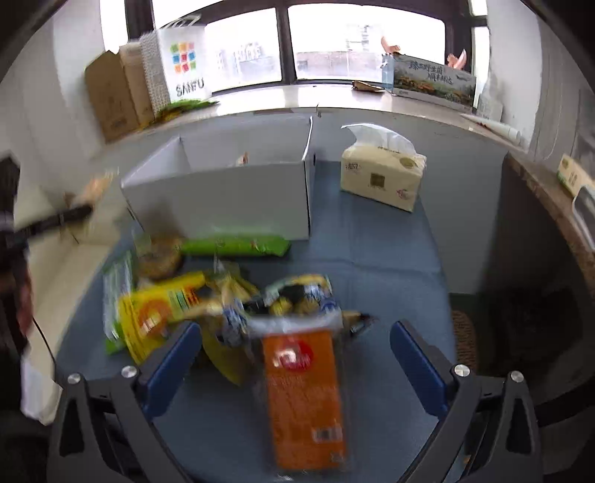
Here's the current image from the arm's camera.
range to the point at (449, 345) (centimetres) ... 19.4
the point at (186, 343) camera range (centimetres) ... 9.1
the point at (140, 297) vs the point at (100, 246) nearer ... point at (140, 297)
